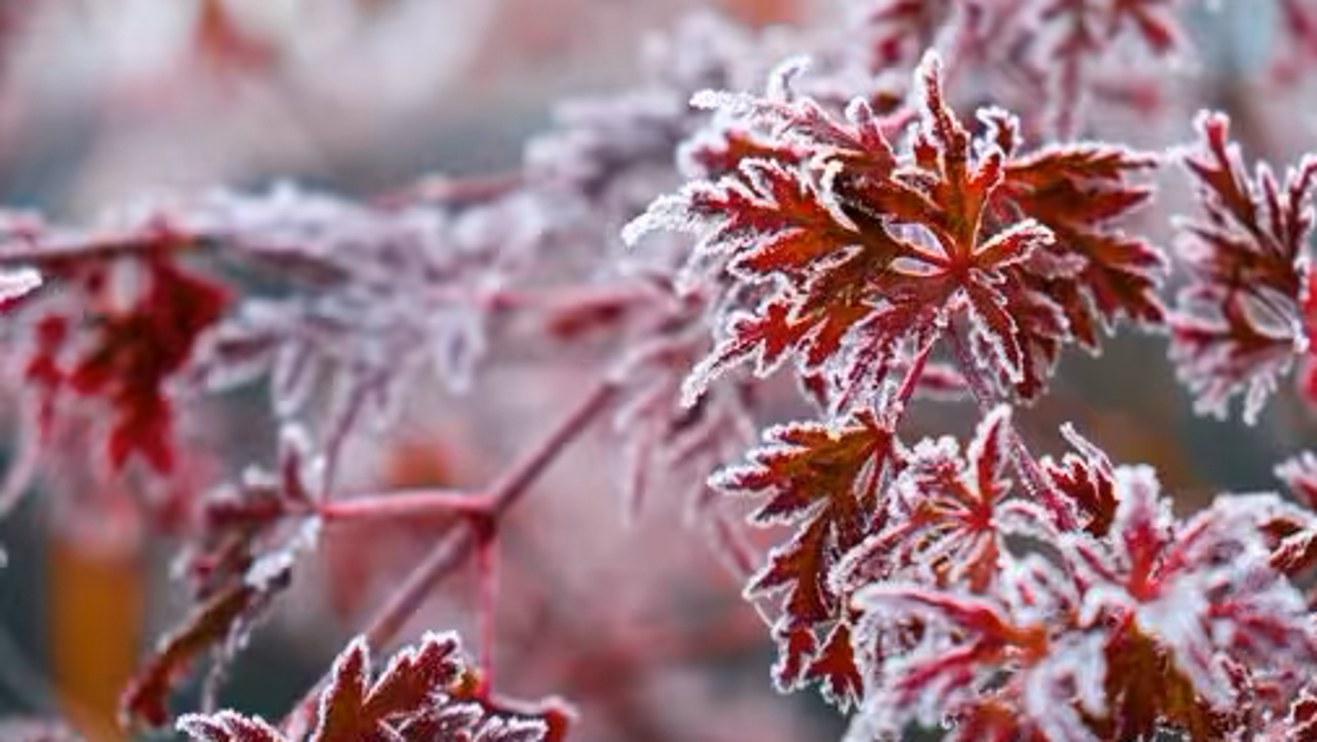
Q: What depth would a depth sensor at the camera report for the spot at pixel column 139, row 420 in mm? Answer in JSON.
A: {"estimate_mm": 433}
Q: What's the camera depth reading for the red stem at column 467, row 540 in mm? Answer in JSON.
A: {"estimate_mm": 411}
Q: Can you tell how far the spot at pixel column 849, row 206 is from the camera in mm? Answer in JSON.
A: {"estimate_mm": 336}
Q: Let me check the distance from the red stem at column 467, row 540 to the spot at pixel column 139, row 420. (in mm) Answer in JSON.
A: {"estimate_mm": 60}
